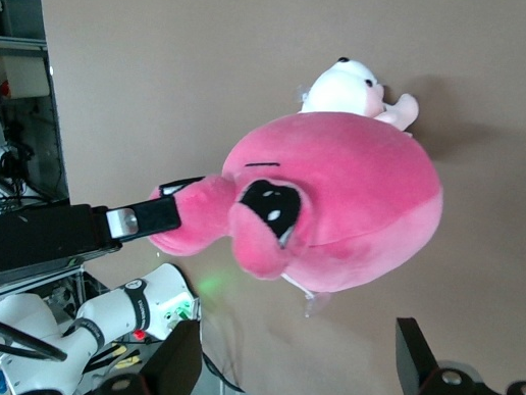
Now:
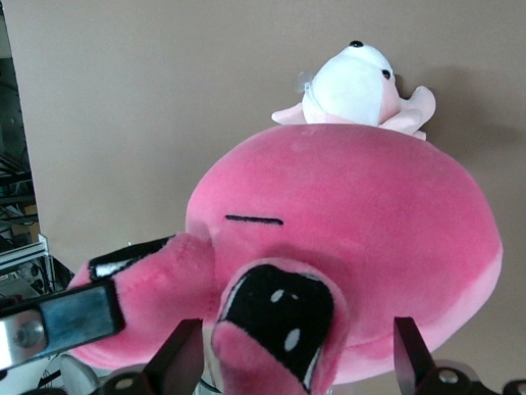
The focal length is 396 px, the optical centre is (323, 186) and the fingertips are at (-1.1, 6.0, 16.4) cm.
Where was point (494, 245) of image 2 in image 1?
[432, 191]
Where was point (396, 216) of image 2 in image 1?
[352, 162]
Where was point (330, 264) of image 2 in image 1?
[305, 186]
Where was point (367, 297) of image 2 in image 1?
[329, 209]
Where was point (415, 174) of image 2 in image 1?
[371, 139]
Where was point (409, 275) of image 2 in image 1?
[358, 198]
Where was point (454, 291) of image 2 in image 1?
[392, 214]
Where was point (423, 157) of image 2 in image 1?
[382, 131]
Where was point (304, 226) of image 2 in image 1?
[292, 165]
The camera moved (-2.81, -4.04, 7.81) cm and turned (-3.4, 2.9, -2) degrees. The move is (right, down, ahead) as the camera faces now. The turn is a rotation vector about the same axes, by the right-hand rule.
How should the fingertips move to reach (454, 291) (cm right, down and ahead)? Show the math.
Match in image 1: (392, 214)
Lens distortion: small
Without the rotation = (392, 214) rotated by (3.4, -2.9, 2) degrees = (371, 192)
Shift in y = 192 − 291 = -99 px
Pixels from centre = 192 − 186 = 6 px
Depth = (focal length × move down − pixels from centre × move ahead) ÷ shift = (396 × (-4.04) − 6 × 7.81) ÷ (-99) = (-1599.84 − 46.86) ÷ (-99) = -1646.7 ÷ (-99) = 16.6 cm
Right of the camera = (x − centre x) × depth ÷ focal length = (454 − 323) × 16.6 ÷ 396 = 5.5 cm
Down from the camera = (y − centre y) × depth ÷ focal length = (291 − 186) × 16.6 ÷ 396 = 4.4 cm
Offset = (right, down, depth) − fingertips = (5.5, 4.4, 16.6) − (-1.1, 6.0, 16.4) = (6.6, -1.6, 0.2) cm
Between the fingers? no
